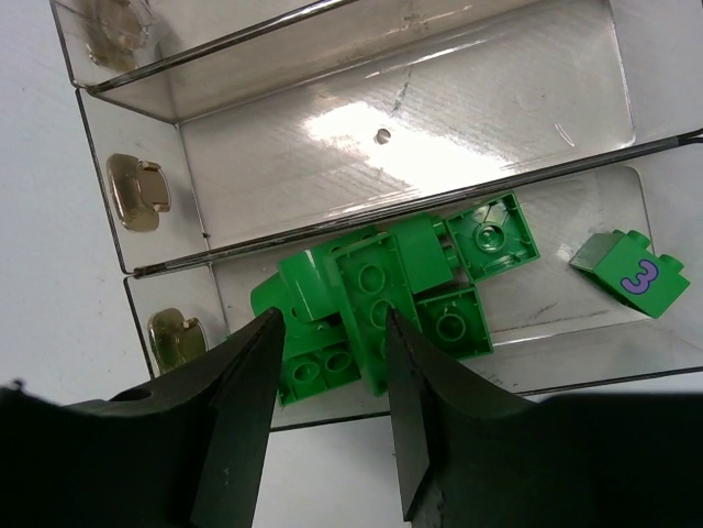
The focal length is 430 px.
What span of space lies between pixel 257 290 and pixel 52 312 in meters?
0.151

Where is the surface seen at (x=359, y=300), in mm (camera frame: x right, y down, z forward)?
(3, 13, 186)

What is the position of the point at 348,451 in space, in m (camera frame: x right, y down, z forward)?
(-0.002, 0.101, 0.240)

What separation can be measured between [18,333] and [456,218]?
0.940ft

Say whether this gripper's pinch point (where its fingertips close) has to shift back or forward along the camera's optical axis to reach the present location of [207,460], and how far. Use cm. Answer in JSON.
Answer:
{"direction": "back", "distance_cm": 7.7}

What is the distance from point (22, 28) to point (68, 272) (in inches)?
5.73

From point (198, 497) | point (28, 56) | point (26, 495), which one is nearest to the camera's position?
point (26, 495)

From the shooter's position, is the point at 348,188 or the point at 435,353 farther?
the point at 348,188

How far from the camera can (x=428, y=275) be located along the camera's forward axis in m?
0.185

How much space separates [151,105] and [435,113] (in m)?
0.137

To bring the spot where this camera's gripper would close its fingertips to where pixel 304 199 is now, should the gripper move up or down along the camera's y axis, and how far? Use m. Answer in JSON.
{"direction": "up", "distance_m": 0.054}

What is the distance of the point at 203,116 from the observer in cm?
23.4

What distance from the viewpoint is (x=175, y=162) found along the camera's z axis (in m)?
0.230

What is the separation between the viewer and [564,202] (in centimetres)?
20.2

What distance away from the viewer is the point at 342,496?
24.3cm

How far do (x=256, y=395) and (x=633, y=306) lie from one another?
6.26 inches

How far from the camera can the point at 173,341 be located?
206 mm

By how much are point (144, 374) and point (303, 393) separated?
0.120 meters

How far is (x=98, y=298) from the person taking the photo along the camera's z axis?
263 millimetres

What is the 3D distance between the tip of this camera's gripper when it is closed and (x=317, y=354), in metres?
0.059

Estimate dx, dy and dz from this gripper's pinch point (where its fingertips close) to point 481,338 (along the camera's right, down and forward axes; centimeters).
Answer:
(6.5, 1.4, 4.5)

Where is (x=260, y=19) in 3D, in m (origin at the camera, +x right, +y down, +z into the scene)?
(-0.047, -0.131, 0.222)

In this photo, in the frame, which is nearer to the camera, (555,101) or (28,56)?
(555,101)

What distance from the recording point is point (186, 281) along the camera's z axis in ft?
0.728

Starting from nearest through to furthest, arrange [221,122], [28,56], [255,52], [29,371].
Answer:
1. [255,52]
2. [221,122]
3. [28,56]
4. [29,371]

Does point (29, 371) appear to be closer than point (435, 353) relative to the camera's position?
No

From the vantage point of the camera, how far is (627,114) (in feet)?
0.631
